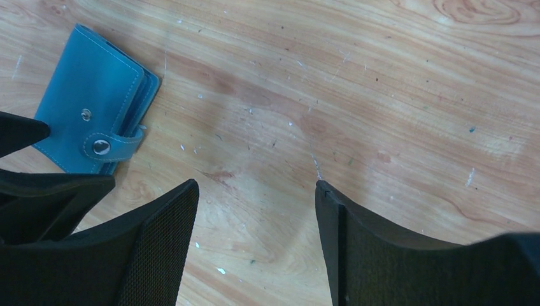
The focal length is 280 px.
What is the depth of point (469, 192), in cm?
16.5
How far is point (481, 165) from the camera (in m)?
0.163
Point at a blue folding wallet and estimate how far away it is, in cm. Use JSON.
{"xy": [102, 89], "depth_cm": 19.7}
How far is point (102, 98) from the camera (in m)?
0.198
